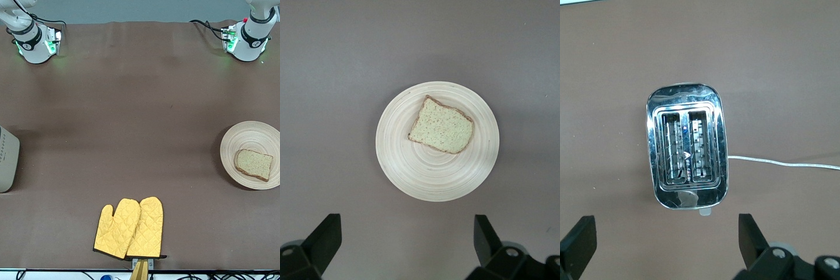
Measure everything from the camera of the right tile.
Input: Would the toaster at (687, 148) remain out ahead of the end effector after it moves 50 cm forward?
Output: No.
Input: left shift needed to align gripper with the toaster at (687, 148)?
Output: No.
